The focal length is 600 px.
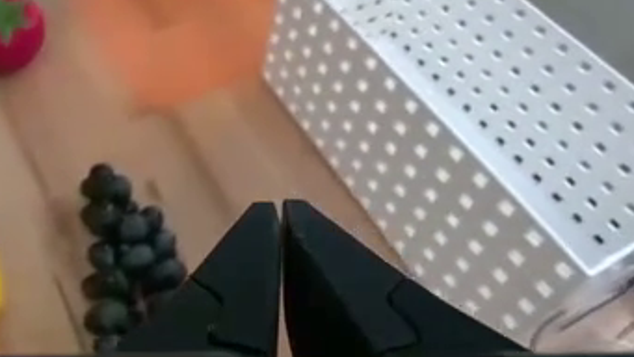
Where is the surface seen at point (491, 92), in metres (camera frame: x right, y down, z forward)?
(0.136, -0.069, 0.498)

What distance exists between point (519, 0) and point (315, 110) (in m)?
0.165

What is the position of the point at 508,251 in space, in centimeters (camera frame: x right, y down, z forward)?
(10.0, 3.8, 34.4)

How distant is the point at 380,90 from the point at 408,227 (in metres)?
0.093

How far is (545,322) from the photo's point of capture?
343 mm

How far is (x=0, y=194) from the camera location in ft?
1.304

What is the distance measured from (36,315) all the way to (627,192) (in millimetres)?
389

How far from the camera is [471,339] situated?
64mm

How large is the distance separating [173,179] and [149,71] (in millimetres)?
115

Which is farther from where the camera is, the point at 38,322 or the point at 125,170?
the point at 125,170

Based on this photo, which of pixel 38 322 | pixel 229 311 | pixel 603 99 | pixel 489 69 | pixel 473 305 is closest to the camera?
pixel 229 311

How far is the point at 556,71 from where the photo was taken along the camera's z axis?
1.456 ft

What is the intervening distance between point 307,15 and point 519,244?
0.206 metres

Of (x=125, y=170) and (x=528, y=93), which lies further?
(x=528, y=93)

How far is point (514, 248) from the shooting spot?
1.112ft

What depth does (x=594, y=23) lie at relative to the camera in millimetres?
2260

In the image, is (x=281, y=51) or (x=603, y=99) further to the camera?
(x=281, y=51)

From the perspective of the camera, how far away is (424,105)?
357mm

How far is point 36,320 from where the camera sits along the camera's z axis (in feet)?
1.159

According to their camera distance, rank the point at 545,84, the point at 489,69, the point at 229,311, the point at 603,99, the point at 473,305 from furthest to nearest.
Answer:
the point at 489,69, the point at 545,84, the point at 603,99, the point at 473,305, the point at 229,311

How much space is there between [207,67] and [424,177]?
0.749ft

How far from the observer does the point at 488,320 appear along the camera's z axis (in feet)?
1.241

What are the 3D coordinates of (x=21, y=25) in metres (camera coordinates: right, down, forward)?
(-0.226, -0.117, 0.430)
